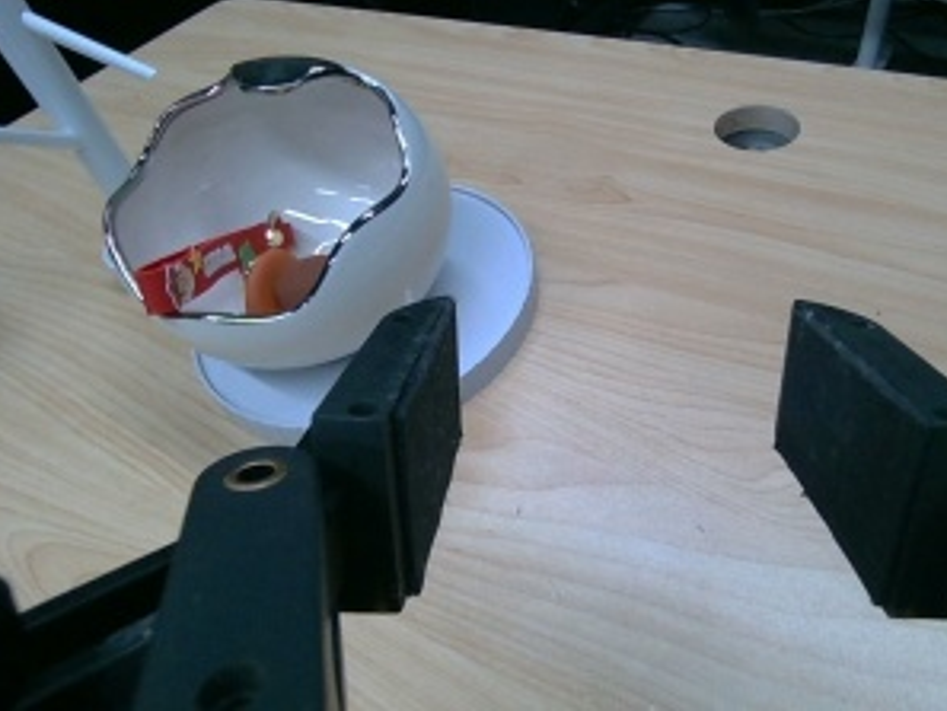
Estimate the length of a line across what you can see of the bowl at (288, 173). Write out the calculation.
Actual span ≈ 12.2 cm
Edges: (152, 315), (410, 112)
Span in pixels = sqrt((410 - 152)^2 + (315 - 112)^2) = 328 px
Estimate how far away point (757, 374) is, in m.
0.29
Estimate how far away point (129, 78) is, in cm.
56.8
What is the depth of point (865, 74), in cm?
43.7
